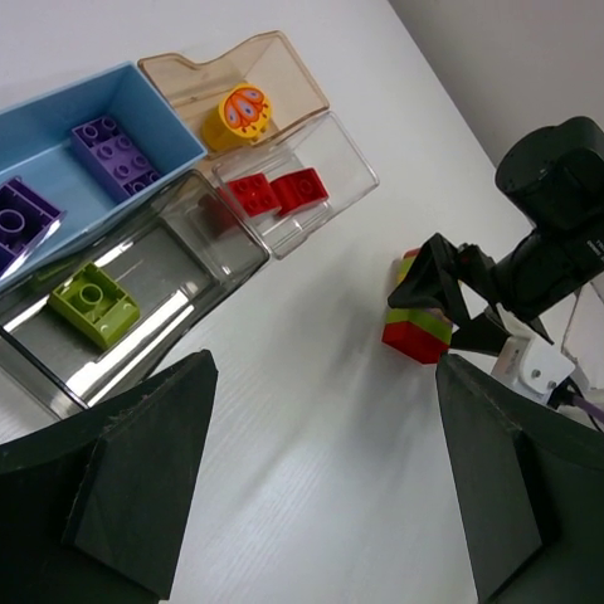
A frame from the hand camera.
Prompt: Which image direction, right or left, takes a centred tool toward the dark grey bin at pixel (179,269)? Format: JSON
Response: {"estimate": "left"}

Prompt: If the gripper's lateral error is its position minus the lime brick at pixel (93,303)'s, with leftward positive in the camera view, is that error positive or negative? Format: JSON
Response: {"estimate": "negative"}

